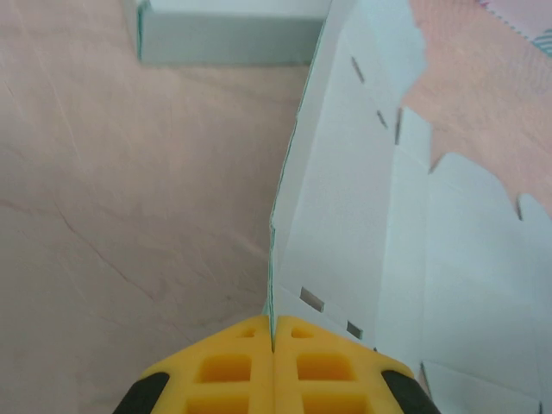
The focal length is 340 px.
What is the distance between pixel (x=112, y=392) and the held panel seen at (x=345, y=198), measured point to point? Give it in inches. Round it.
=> 6 inches
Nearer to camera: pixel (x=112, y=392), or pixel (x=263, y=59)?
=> pixel (x=112, y=392)
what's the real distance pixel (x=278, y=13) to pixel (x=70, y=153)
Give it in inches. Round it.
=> 6 inches
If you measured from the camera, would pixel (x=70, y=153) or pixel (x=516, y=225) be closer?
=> pixel (x=70, y=153)
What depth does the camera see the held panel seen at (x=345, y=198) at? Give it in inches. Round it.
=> 7 inches
